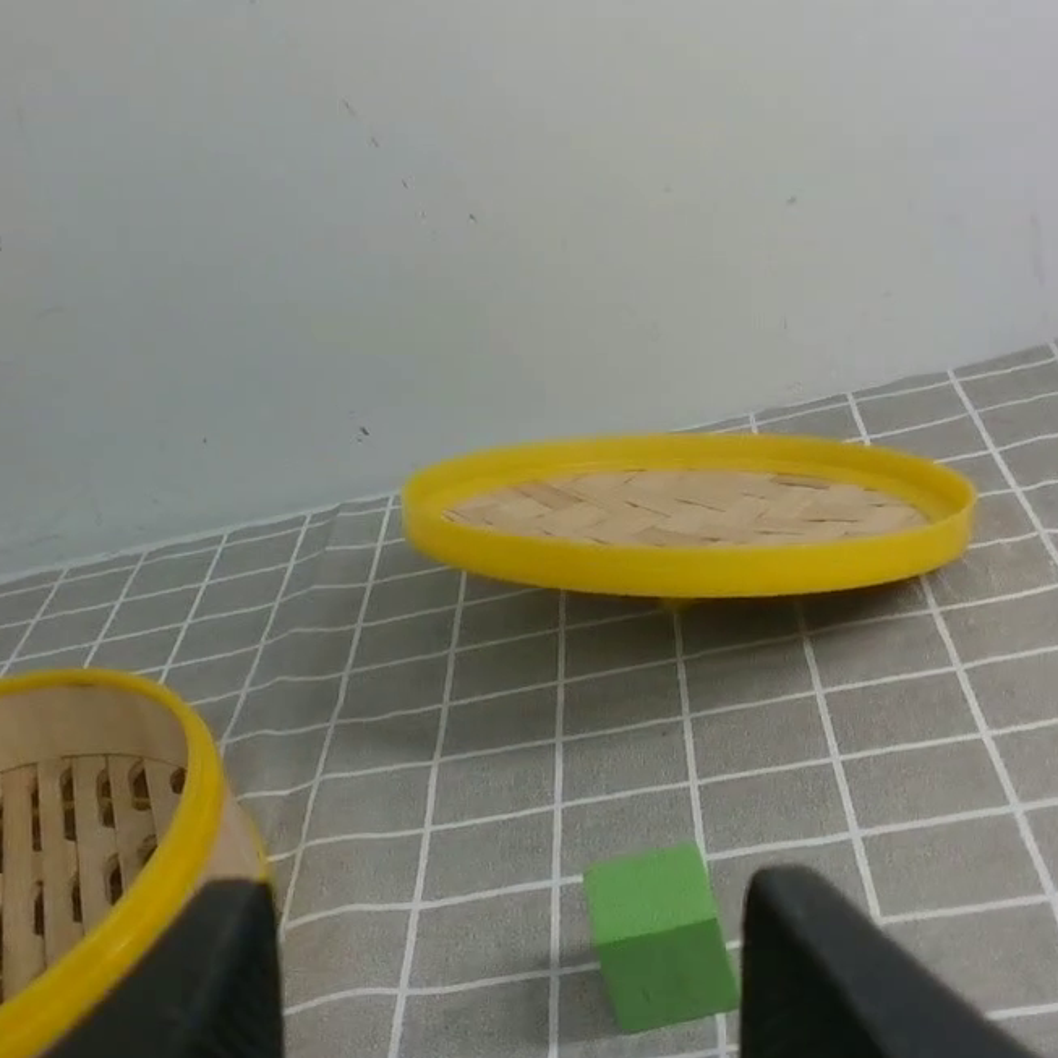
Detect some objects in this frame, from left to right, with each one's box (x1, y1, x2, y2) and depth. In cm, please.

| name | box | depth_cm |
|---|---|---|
| yellow-rimmed wooden tray | [403, 434, 975, 601] | 62.3 |
| green cube | [585, 844, 739, 1034] | 39.7 |

